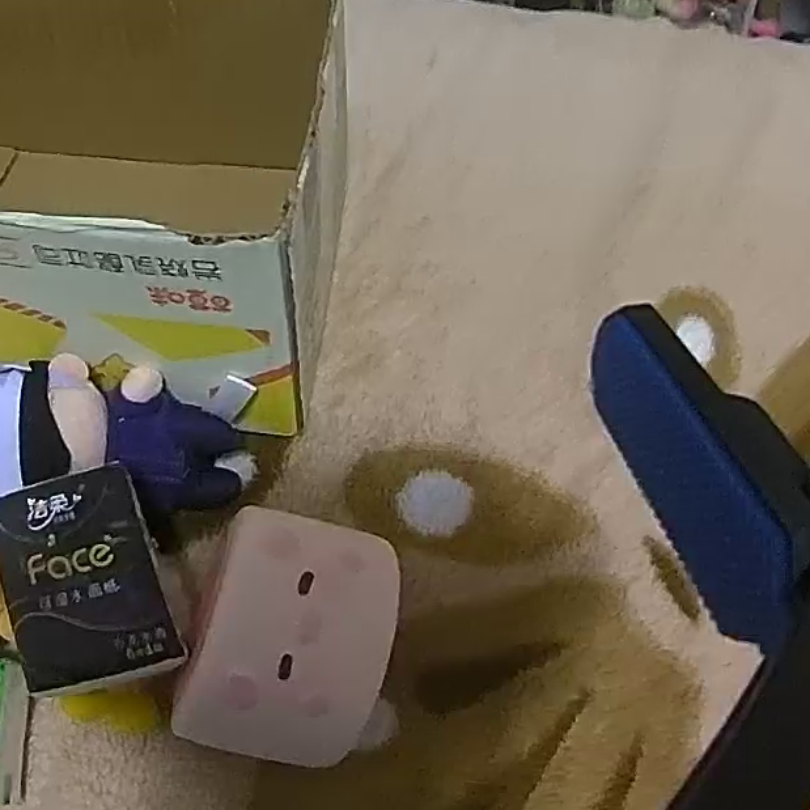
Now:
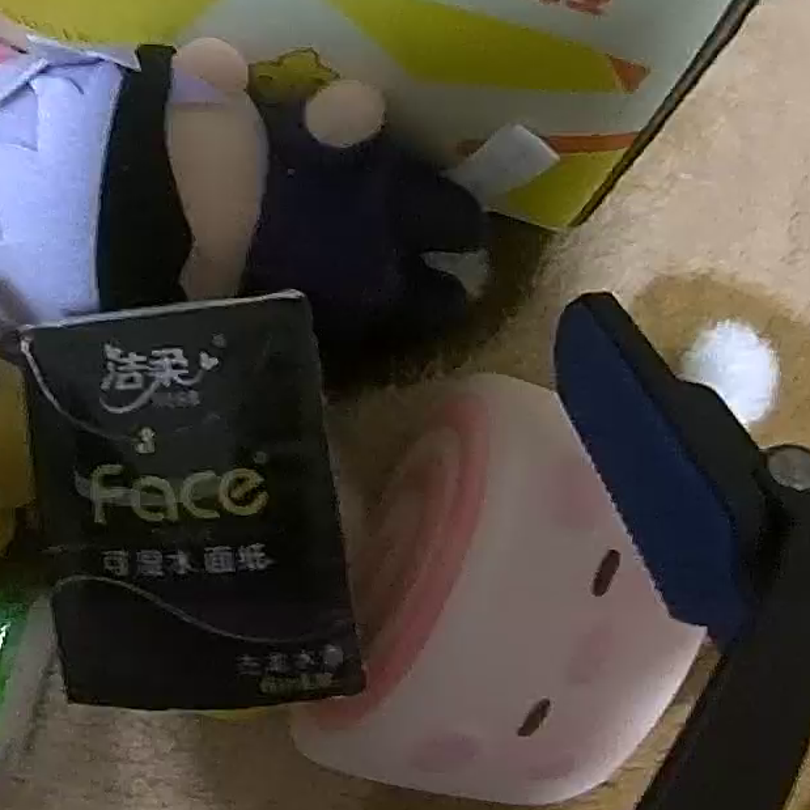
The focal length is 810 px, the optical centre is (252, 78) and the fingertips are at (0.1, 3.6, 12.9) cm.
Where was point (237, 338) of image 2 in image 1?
[90, 485]
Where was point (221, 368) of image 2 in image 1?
[83, 499]
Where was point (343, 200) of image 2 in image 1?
[147, 429]
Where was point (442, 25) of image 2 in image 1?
[168, 331]
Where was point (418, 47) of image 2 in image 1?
[163, 344]
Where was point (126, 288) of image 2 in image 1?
[39, 485]
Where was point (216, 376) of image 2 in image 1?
[81, 503]
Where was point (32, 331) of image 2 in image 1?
out of view
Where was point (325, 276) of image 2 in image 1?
[144, 469]
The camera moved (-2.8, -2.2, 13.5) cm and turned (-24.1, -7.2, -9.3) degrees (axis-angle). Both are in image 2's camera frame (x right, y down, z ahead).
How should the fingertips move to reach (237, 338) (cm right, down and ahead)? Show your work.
In image 1: (90, 485)
Lens distortion: too large to triangulate
Depth ~ 11.2 cm
Right of the camera = (x - centre x) * depth / focal length = (237 - 252) * 11.2 / 810 = -0.2 cm
Down from the camera = (y - centre y) * depth / focal length = (338 - 78) * 11.2 / 810 = 3.6 cm
Offset = (right, down, depth) - fingertips = (-0.2, 3.6, 11.2) - (0.1, 3.6, 12.9) = (-0.3, 0.0, -1.7) cm
If I closed now, would that point be between the fingertips? yes
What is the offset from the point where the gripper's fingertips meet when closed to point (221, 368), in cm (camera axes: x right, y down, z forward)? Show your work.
In image 1: (83, 499)
Lens distortion: too large to triangulate
Depth ~ 11.0 cm
Right of the camera ~ -0.4 cm
Down from the camera ~ 4.1 cm
Offset = (right, down, depth) - fingertips = (-0.4, 4.1, 11.0) - (0.1, 3.6, 12.9) = (-0.5, 0.5, -1.9) cm
If I closed now, would that point be between the fingertips? yes
